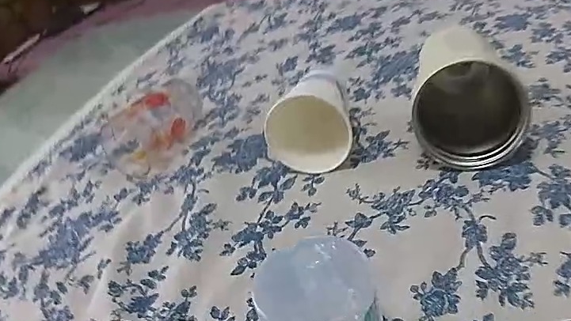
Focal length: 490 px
Q: how wide the white paper cup @ [306, 125] is in inches? Number only.
A: 2.8
Q: distance from camera to the white paper cup @ [306, 125] in inches? Number only.
A: 15.3
